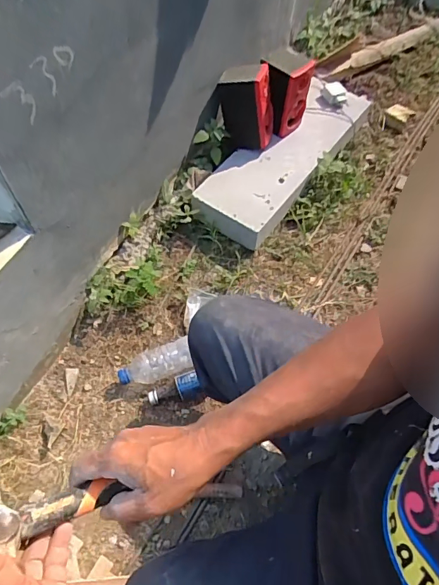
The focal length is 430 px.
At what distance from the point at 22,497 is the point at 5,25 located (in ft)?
2.457

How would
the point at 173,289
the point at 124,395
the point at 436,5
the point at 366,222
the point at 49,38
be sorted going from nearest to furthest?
1. the point at 49,38
2. the point at 124,395
3. the point at 173,289
4. the point at 366,222
5. the point at 436,5

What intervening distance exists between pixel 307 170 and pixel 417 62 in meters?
0.753

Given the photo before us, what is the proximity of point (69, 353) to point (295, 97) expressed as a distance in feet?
2.765

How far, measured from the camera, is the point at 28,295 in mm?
763

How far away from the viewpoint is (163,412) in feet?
2.839

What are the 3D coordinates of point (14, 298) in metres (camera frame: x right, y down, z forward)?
(-0.356, 0.013, 0.733)

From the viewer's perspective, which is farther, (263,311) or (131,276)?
(131,276)

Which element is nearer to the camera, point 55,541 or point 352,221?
point 55,541

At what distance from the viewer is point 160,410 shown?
0.867 metres

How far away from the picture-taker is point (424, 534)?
0.293 meters

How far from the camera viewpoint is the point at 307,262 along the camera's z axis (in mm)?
1076

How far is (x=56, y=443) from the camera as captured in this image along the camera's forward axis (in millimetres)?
829

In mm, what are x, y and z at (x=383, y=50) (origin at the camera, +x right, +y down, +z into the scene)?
(554, -811, 1565)

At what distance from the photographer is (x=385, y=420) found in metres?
0.444

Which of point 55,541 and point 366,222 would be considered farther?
point 366,222

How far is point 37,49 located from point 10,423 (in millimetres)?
649

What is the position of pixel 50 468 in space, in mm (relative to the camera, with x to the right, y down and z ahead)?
(-337, 352, 805)

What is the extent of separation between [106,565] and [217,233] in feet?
2.525

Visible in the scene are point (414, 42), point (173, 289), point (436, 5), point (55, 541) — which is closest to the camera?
point (55, 541)

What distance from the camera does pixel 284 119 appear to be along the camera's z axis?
3.867 ft

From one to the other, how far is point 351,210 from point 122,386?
0.731 meters

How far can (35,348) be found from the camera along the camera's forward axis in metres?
0.844
